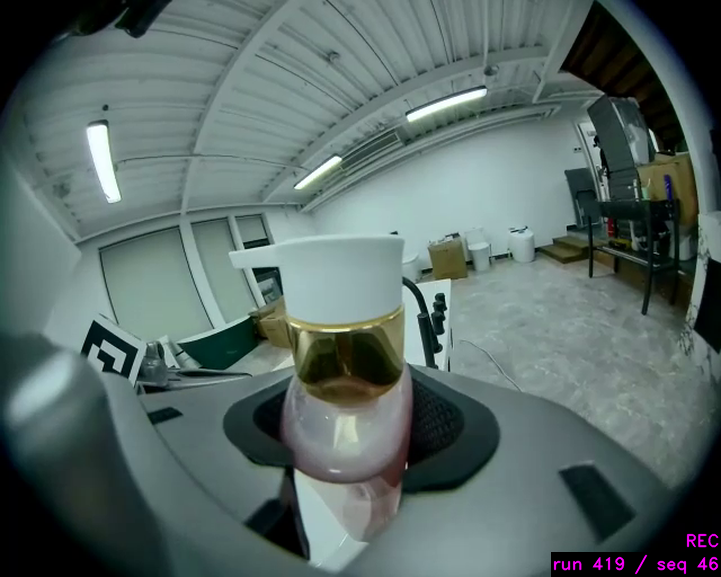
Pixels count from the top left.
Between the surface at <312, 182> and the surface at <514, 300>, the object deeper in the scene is the surface at <312, 182>.
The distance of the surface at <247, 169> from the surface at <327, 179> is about six feet.
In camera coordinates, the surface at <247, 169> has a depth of seven feet.
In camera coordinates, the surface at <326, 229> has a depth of fifteen feet.
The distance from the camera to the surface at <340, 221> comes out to fourteen feet.
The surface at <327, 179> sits twelve feet from the camera.
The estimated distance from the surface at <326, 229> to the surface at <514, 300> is fifteen feet.
